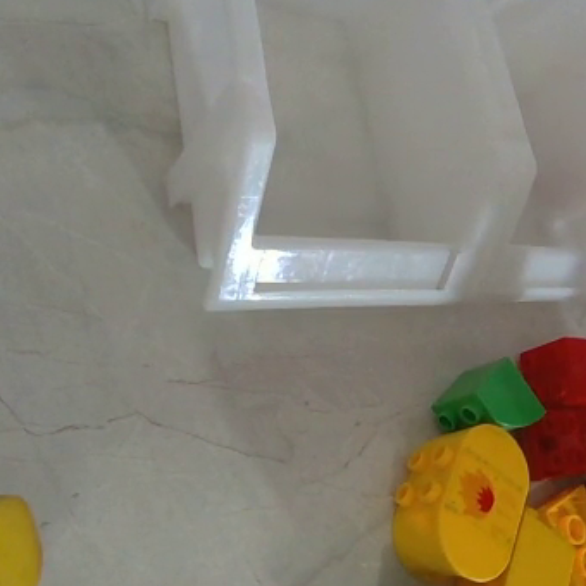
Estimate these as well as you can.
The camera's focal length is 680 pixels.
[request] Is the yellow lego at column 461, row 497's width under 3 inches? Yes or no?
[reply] yes
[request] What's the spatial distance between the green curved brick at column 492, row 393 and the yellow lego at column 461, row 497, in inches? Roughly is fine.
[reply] 2
